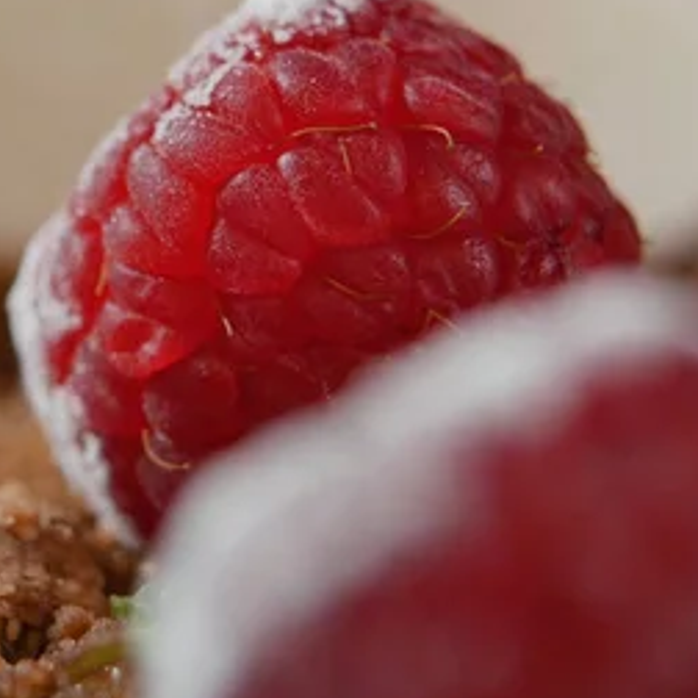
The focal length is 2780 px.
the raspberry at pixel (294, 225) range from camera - 83 millimeters.
